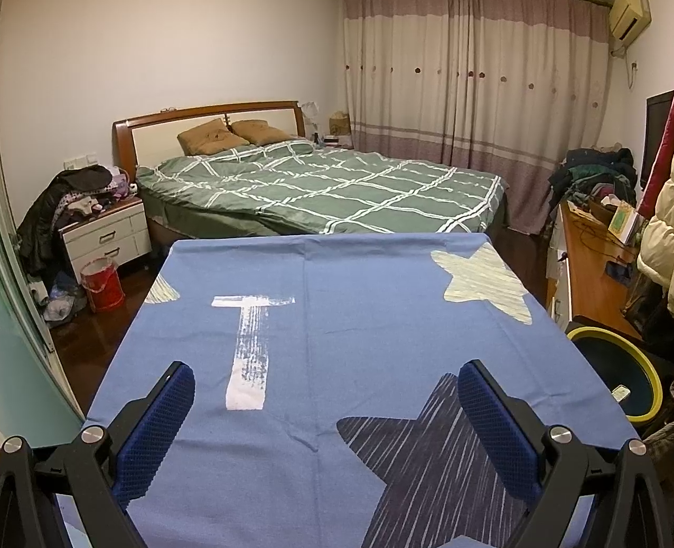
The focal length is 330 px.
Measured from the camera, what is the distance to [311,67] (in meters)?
3.013

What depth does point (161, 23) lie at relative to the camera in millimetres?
1655

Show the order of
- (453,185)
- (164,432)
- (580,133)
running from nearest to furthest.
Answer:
(164,432) < (453,185) < (580,133)

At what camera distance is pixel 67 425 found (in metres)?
0.680

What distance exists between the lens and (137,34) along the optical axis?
154.8 centimetres

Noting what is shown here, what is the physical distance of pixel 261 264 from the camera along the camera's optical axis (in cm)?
53.7

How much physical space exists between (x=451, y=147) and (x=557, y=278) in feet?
6.786

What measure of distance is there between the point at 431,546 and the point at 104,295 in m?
1.947

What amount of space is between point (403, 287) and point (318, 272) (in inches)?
5.38

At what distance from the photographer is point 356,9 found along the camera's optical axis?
110.43 inches

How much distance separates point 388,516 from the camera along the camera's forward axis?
200mm

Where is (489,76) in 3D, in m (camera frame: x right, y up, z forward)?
(1.470, 1.864, 2.425)

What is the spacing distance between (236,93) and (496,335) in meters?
2.877

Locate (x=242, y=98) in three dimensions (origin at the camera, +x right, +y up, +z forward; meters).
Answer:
(-0.835, 1.583, 2.531)

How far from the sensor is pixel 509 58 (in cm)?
222.6

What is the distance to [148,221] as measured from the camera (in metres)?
1.850

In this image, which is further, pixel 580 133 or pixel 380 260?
pixel 580 133

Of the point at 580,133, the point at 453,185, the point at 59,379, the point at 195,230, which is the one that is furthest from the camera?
the point at 580,133

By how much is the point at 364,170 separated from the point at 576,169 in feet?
5.197

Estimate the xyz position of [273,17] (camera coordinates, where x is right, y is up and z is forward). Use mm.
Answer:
(-579, 2514, 2398)

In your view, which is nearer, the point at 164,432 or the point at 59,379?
the point at 164,432

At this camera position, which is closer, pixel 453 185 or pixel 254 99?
pixel 453 185

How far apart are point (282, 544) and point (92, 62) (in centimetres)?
261.7
